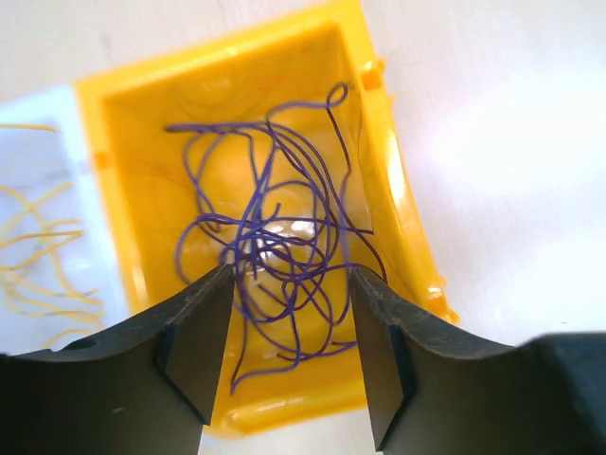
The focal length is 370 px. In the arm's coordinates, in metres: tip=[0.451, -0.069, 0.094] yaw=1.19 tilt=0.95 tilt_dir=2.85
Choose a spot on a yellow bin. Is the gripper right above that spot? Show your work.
Yellow bin: pixel (398, 218)
Spot straight below the gripper: (311, 266)
Gap right in the image ≈ 0.043 m
Gap up in the image ≈ 0.022 m
Image right, in the arm's axes = (cos(yaw), sin(yaw)) = (cos(1.19), sin(1.19)) = (0.372, 0.928)
Image up, in the arm's axes = (-sin(yaw), cos(yaw)) = (-0.928, 0.372)
Move = gap right · image right + gap up · image up = 0.043 · (0.372, 0.928) + 0.022 · (-0.928, 0.372) = (-0.004, 0.048) m
New position = tip + move = (0.451, -0.069) + (-0.004, 0.048) = (0.447, -0.021) m
Length of the move = √((-0.004)² + 0.048²) = 0.048 m
Lined up (within 0.02 m)? 0.048 ≥ 0.02, so no
